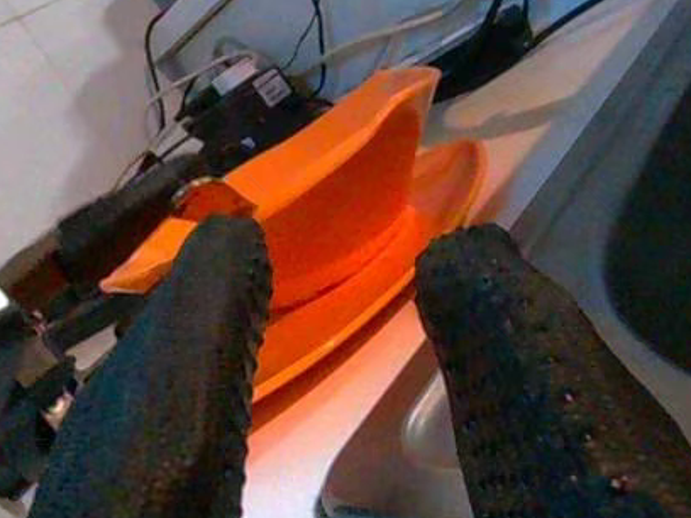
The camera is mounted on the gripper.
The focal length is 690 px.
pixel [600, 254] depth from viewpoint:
22.7 cm
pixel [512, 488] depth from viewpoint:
7.2 cm
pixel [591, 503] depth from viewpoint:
6.2 cm
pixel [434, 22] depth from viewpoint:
59.6 cm
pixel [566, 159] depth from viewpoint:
30.2 cm
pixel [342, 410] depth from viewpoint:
22.6 cm
